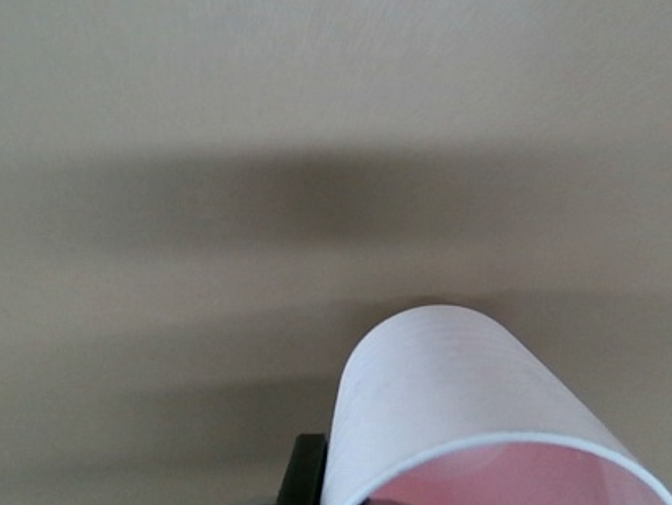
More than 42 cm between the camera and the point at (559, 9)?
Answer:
no
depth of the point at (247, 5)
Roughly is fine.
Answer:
17 cm
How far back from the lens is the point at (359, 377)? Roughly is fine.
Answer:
17 cm
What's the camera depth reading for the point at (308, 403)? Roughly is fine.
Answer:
21 cm
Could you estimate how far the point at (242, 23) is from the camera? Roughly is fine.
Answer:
17 cm
